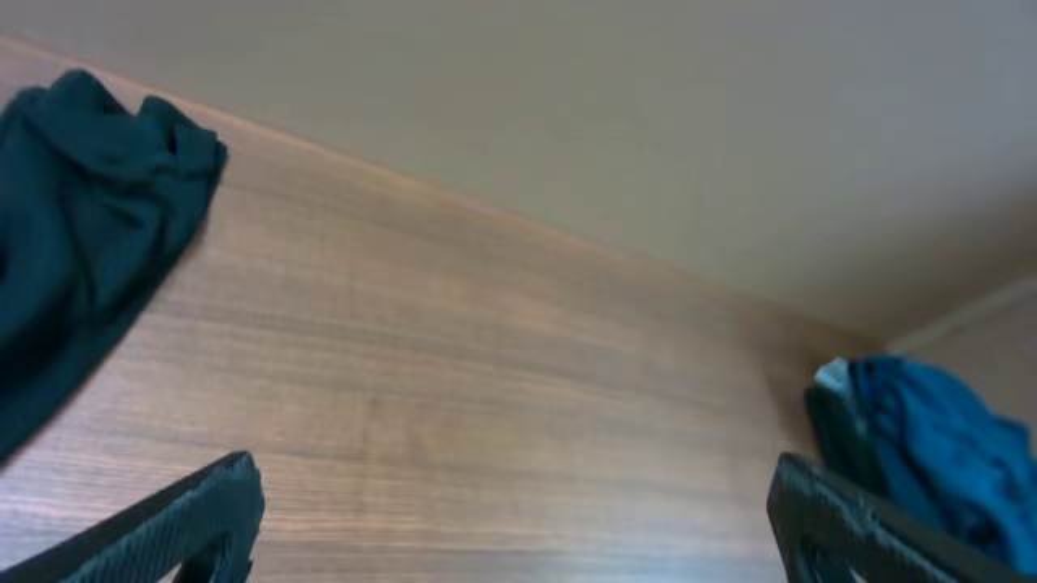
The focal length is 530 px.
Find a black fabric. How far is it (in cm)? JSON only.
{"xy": [848, 454], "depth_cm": 61.3}
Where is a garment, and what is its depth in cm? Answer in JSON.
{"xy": [109, 172], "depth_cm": 34.8}
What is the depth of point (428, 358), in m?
0.428
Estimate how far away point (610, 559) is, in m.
0.392
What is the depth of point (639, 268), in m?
0.700
